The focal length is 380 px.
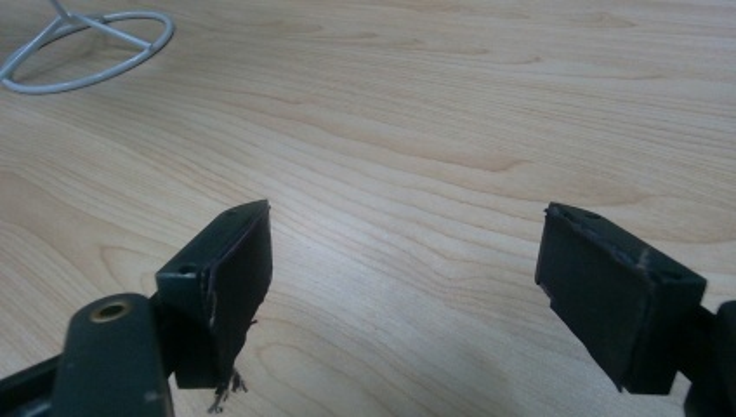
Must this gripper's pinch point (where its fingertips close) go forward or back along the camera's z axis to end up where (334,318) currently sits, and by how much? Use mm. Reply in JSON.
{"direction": "forward", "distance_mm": 24}

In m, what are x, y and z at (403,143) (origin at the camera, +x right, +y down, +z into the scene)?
(0.019, -0.033, 0.196)

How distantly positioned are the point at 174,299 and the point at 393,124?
0.16 meters

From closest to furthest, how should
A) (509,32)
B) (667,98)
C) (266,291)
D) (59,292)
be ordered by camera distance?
1. (266,291)
2. (59,292)
3. (667,98)
4. (509,32)

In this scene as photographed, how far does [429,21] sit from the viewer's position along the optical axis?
28.7 centimetres

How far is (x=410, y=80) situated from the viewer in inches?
9.25

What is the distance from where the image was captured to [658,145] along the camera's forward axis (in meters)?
0.17

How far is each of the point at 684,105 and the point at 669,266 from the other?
0.18 m

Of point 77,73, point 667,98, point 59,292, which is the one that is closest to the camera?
point 59,292

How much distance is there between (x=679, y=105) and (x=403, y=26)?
7.22 inches

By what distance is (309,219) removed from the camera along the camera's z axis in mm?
169

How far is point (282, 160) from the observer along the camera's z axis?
19.8 centimetres

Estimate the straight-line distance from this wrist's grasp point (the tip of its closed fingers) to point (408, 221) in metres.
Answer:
0.05

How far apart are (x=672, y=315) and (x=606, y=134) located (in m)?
0.15

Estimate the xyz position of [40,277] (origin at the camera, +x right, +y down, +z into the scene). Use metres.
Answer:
(-0.143, 0.030, 0.164)

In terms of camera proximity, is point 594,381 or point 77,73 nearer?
point 594,381

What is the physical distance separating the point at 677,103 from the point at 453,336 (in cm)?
17.5

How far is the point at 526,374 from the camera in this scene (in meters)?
0.12

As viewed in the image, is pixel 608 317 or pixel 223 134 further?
pixel 223 134

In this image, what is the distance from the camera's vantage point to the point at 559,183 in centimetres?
16.6

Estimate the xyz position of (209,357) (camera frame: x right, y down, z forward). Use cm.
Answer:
(-2.9, 2.7, 6.8)

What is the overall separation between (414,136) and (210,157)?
4.37 inches

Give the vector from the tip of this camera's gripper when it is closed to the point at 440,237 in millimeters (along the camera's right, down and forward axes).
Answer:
(21, 5, 42)

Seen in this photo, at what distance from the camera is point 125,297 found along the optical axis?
6.6 cm

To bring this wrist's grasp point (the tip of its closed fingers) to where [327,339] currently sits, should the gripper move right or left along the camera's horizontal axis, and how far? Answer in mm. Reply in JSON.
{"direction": "left", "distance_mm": 23}

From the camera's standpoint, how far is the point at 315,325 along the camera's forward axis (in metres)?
0.14

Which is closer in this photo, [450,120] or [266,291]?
[266,291]
